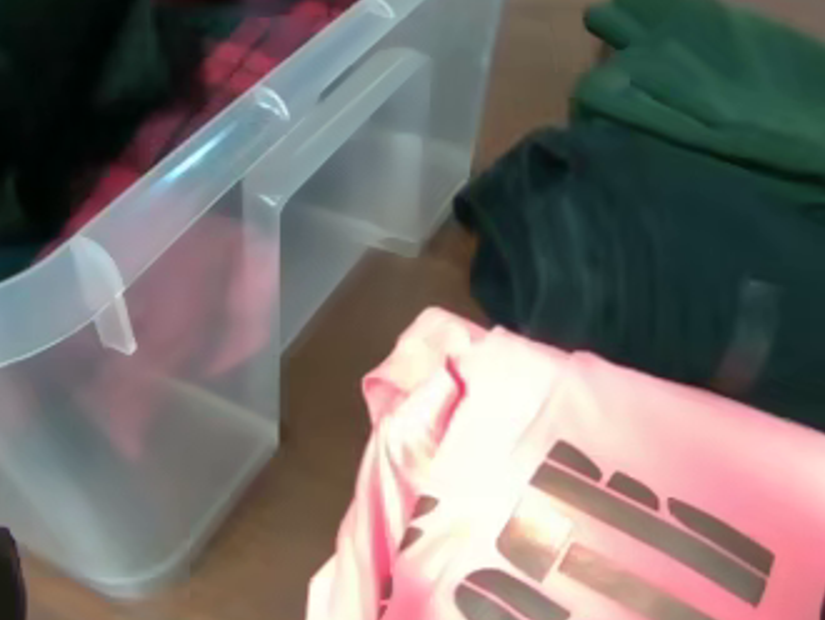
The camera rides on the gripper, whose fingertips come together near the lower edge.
The off-center distance of the pink shirt located at (633, 583) from the gripper centerline is 0.052m right.
From where the picture was taken, the pink shirt located at (633, 583) is about 0.202m away.
